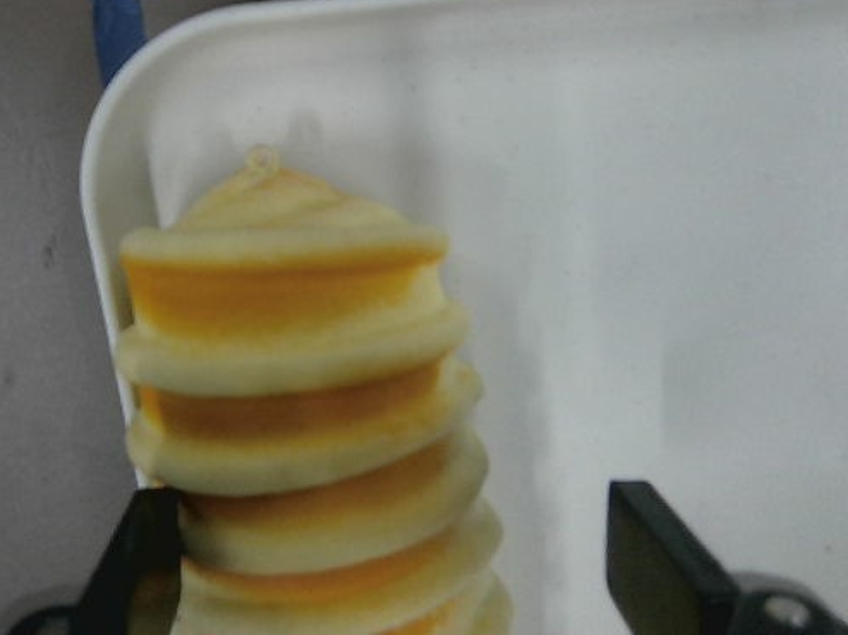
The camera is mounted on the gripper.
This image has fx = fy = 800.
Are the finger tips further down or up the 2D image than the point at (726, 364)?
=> down
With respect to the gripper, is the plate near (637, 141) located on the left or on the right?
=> right
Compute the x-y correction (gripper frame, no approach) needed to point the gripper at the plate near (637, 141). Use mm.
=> 49 to the right, then 74 up
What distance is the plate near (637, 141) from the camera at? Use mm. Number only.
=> 158
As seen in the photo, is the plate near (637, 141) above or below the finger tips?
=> above
